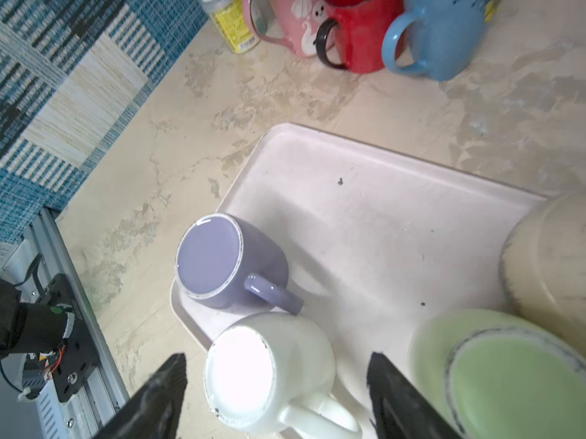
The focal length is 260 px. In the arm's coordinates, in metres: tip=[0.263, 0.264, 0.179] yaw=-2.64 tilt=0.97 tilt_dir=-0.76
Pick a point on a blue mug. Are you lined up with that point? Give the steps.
Blue mug: at (445, 24)
Where the gripper would land if lowered vertically: (347, 360)
Offset right in the picture ≈ 0.127 m
Offset up in the picture ≈ 0.250 m
Picture right, in the arm's axes = (cos(yaw), sin(yaw)) = (cos(-2.64), sin(-2.64)) = (-0.877, -0.481)
Picture up, in the arm's axes = (-sin(yaw), cos(yaw)) = (0.481, -0.877)
Move = offset right * picture right + offset up * picture up = 0.127 * (-0.877, -0.481) + 0.250 * (0.481, -0.877) = (0.009, -0.280) m
Target = tip + move = (0.263, 0.264) + (0.009, -0.280) = (0.272, -0.016) m
Length of the move = sqrt(0.009^2 + (-0.280)^2) = 0.280 m
Lined up (within 0.02 m)? 0.280 >= 0.02, so no
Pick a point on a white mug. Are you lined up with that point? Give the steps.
White mug: at (270, 362)
Where the gripper would land if lowered vertically: (347, 360)
Offset right in the picture ≈ -0.030 m
Offset up in the picture ≈ 0.001 m
Picture right, in the arm's axes = (cos(yaw), sin(yaw)) = (cos(-2.64), sin(-2.64)) = (-0.877, -0.481)
Picture up, in the arm's axes = (-sin(yaw), cos(yaw)) = (0.481, -0.877)
Move = offset right * picture right + offset up * picture up = -0.030 * (-0.877, -0.481) + 0.001 * (0.481, -0.877) = (0.027, 0.014) m
Target = tip + move = (0.263, 0.264) + (0.027, 0.014) = (0.290, 0.278) m
Length of the move = sqrt(0.027^2 + 0.014^2) = 0.030 m
Lined up (within 0.02 m)? 0.030 >= 0.02, so no
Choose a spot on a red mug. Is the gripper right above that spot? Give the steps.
Red mug: at (361, 19)
Where the gripper would land if lowered vertically: (347, 360)
Offset right in the picture ≈ 0.062 m
Offset up in the picture ≈ 0.299 m
Picture right, in the arm's axes = (cos(yaw), sin(yaw)) = (cos(-2.64), sin(-2.64)) = (-0.877, -0.481)
Picture up, in the arm's axes = (-sin(yaw), cos(yaw)) = (0.481, -0.877)
Move = offset right * picture right + offset up * picture up = 0.062 * (-0.877, -0.481) + 0.299 * (0.481, -0.877) = (0.089, -0.292) m
Target = tip + move = (0.263, 0.264) + (0.089, -0.292) = (0.352, -0.028) m
Length of the move = sqrt(0.089^2 + (-0.292)^2) = 0.305 m
Lined up (within 0.02 m)? 0.305 >= 0.02, so no
